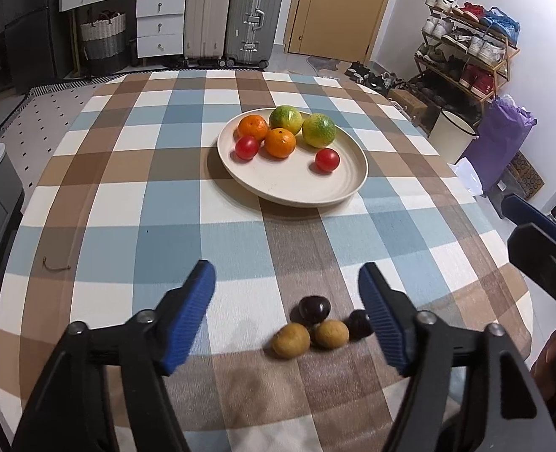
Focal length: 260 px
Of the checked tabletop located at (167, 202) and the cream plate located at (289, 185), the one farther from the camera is the cream plate.
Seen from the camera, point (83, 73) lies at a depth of one hundred thirty-three centimetres.
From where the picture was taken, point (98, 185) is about twenty-seven centimetres away.
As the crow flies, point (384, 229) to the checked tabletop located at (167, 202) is twenty-six centimetres.
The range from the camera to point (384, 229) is thirty centimetres.
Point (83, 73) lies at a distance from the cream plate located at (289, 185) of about two hundred fourteen centimetres.
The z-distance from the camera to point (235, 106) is forty-two centimetres.
